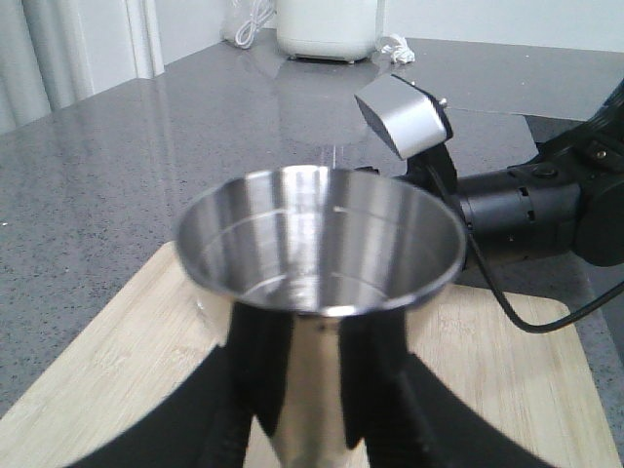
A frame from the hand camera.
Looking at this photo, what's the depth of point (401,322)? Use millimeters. Approximately 68 mm
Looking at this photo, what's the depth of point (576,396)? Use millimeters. Approximately 249 mm
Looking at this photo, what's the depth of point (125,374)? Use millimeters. Approximately 248 mm
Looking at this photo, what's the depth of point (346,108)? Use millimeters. Approximately 717 mm
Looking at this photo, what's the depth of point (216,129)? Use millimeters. Approximately 628 mm
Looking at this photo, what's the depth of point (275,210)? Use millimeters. Approximately 102 mm
